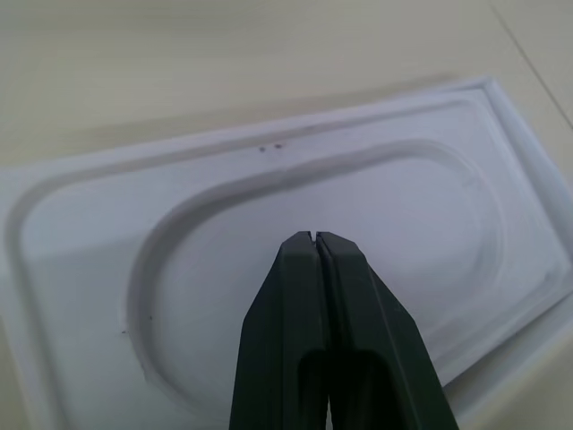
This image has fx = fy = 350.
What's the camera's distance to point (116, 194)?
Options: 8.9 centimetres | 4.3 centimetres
8.9 centimetres
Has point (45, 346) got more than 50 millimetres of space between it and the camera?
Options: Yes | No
Yes
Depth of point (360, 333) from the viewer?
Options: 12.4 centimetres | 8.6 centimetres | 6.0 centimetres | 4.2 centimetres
6.0 centimetres
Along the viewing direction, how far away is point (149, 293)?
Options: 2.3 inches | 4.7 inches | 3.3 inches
3.3 inches
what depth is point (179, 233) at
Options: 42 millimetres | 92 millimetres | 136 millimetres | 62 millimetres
92 millimetres
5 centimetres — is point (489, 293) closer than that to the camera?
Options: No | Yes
No
